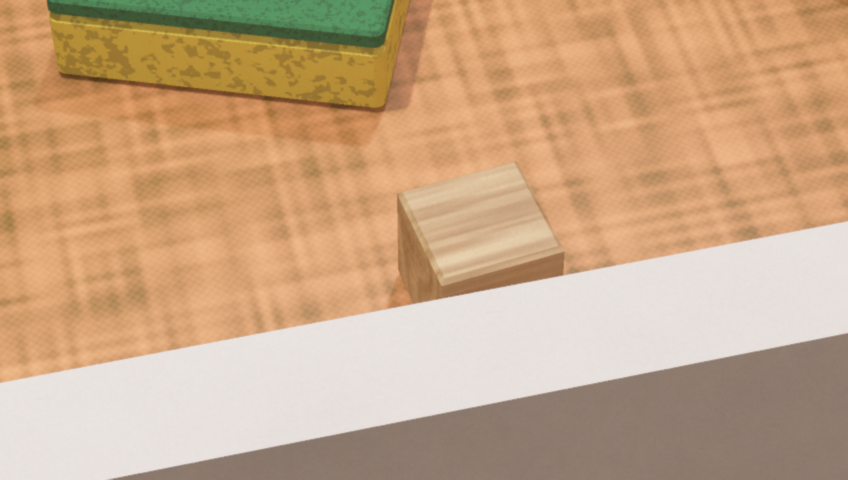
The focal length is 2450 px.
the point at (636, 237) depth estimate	60.4 cm.
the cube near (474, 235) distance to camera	56.5 cm.
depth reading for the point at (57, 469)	33.4 cm.
